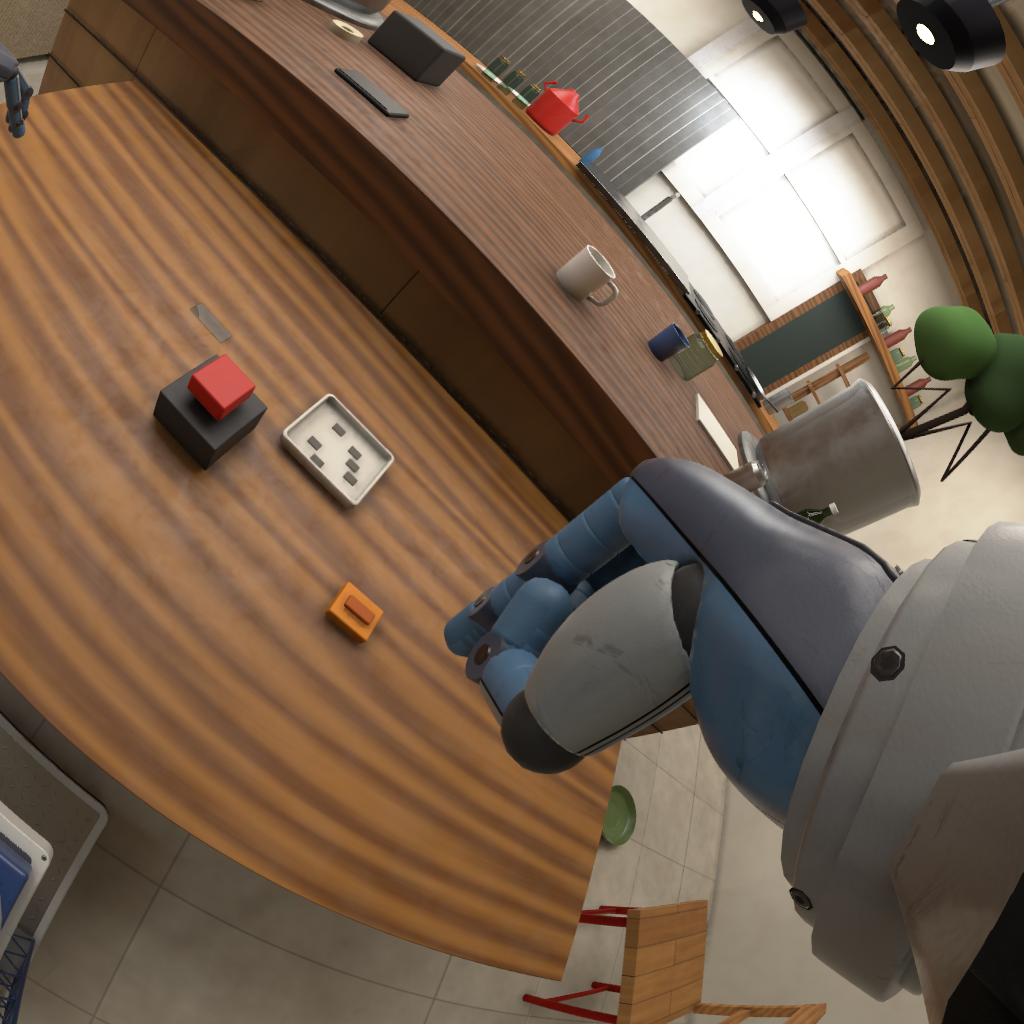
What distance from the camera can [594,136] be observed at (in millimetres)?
2992

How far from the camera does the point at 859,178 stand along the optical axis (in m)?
2.589

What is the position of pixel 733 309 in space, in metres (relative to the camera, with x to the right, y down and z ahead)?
(1.803, -1.649, 3.623)

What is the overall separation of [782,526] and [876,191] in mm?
4450

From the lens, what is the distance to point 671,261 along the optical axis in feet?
9.439

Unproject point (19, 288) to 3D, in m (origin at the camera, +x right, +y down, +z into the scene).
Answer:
(-0.624, -0.283, 0.376)

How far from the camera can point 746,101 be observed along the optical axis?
254.8 centimetres

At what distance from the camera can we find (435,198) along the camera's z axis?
0.726 m

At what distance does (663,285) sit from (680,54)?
6.155 ft

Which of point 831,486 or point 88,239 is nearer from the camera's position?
point 88,239

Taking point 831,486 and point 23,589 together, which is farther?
point 831,486

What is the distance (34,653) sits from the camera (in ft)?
1.006

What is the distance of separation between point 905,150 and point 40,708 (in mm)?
4698

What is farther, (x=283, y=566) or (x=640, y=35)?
(x=640, y=35)

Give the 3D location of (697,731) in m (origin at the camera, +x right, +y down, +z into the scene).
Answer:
(1.124, 1.330, 2.729)

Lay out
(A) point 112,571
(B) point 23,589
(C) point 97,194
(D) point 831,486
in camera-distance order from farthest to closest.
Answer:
(D) point 831,486
(C) point 97,194
(A) point 112,571
(B) point 23,589

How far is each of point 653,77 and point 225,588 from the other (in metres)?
4.029

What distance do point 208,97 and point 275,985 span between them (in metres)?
2.137

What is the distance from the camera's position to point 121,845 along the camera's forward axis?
2.446 ft

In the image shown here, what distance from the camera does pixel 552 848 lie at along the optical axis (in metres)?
0.638

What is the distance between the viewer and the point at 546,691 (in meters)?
0.085

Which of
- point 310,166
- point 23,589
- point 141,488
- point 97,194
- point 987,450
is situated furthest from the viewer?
point 987,450

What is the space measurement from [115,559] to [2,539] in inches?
5.17
